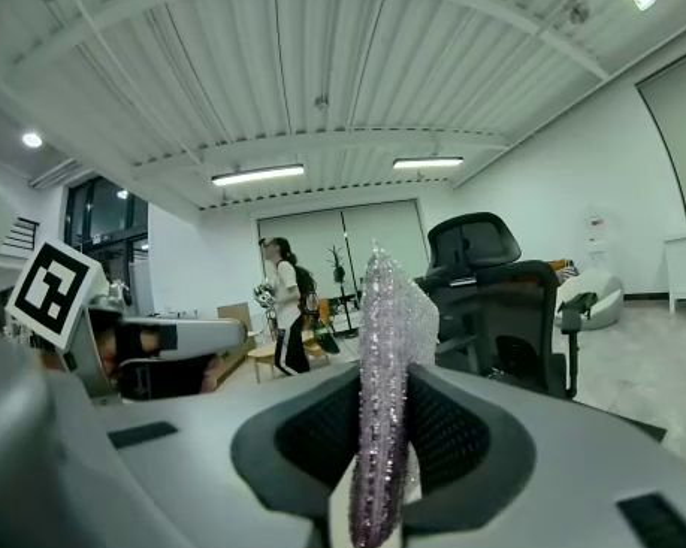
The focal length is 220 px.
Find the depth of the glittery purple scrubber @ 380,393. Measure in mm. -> 89 millimeters
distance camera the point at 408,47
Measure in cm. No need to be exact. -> 133 centimeters
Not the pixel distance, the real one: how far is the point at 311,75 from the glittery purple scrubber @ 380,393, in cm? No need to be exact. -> 241 centimeters
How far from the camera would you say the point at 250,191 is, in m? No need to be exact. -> 3.91 meters
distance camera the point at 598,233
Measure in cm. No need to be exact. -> 170 centimeters
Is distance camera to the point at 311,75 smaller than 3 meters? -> yes
